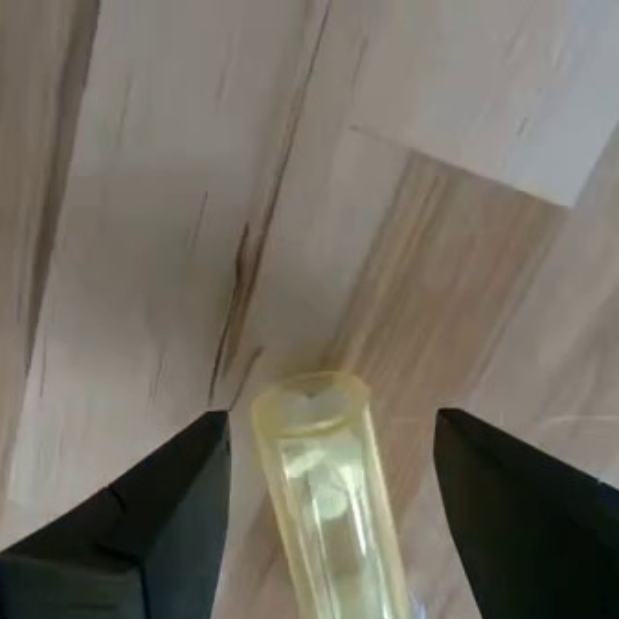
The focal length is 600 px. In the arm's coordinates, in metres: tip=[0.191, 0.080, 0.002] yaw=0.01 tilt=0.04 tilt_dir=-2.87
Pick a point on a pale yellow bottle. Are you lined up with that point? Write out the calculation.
Pale yellow bottle: pixel (329, 506)
Going straight down, the gripper lands at: (339, 405)
Offset right in the image: about -0.001 m
Offset up in the image: about -0.022 m
Image right, in the arm's axes = (cos(yaw), sin(yaw)) = (cos(0.01), sin(0.01)) = (1.000, 0.010)
Image up, in the arm's axes = (-sin(yaw), cos(yaw)) = (-0.010, 1.000)
Move = offset right * image right + offset up * image up = -0.001 * (1.000, 0.010) + (-0.022) * (-0.010, 1.000) = (-0.001, -0.022) m
Goal = tip + move = (0.191, 0.080) + (-0.001, -0.022) = (0.190, 0.058) m
Length of the move = sqrt((-0.001)^2 + (-0.022)^2) = 0.022 m
Lined up (within 0.02 m)? 0.022 >= 0.02, so no
